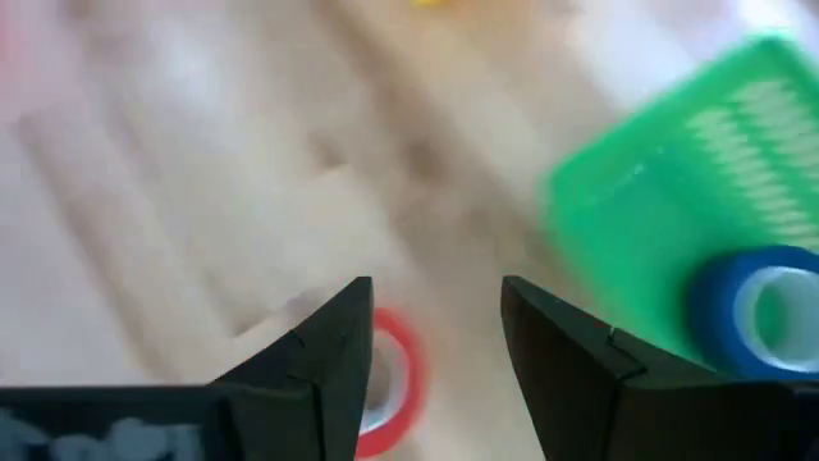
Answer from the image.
distance camera to the blue tape roll seen at x=758, y=307: 8in
wrist frame vert delta from the gripper axis to the blue tape roll seen at x=758, y=307: Down 2in
sideways offset of the blue tape roll seen at x=758, y=307 from fingertips: Right 6in
